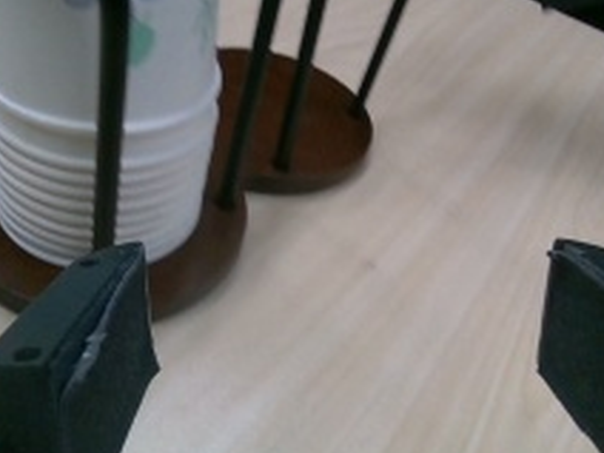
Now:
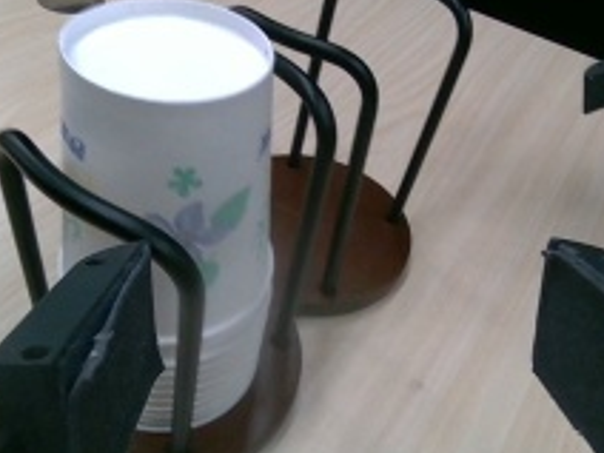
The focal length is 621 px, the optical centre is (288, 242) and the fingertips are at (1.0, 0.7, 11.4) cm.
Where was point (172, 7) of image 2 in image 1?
out of view
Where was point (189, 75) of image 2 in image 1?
out of view
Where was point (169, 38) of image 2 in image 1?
out of view
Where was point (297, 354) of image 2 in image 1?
[242, 217]
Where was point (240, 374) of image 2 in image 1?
[173, 211]
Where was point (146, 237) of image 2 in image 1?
out of view
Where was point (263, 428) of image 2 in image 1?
[197, 280]
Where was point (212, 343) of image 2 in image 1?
[138, 145]
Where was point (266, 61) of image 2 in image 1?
out of view
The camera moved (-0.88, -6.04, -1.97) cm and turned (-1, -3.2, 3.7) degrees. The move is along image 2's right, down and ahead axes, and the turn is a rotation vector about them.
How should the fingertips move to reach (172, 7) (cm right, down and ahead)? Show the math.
Match in image 1: out of view, so can't triangulate
Estimated depth: about 17.1 cm
Right of the camera = (x - centre x) * depth / focal length = (172 - 288) * 17.1 / 621 = -3.2 cm
Down from the camera = (y - centre y) * depth / focal length = (7 - 242) * 17.1 / 621 = -6.5 cm
From the fingertips = (right, down, depth) - fingertips = (-3.2, -6.5, 17.1) - (1.0, 0.7, 11.4) = (-4.2, -7.2, 5.7) cm
Is that point where the fingertips would close? no
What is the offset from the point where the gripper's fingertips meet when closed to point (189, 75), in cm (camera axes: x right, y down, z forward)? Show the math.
Match in image 1: out of view, so can't triangulate
Estimated depth: about 15.0 cm
Right of the camera = (x - centre x) * depth / focal length = (189 - 288) * 15.0 / 621 = -2.4 cm
Down from the camera = (y - centre y) * depth / focal length = (75 - 242) * 15.0 / 621 = -4.0 cm
From the fingertips = (right, down, depth) - fingertips = (-2.4, -4.0, 15.0) - (1.0, 0.7, 11.4) = (-3.4, -4.7, 3.6) cm
Is that point where the fingertips would close? no
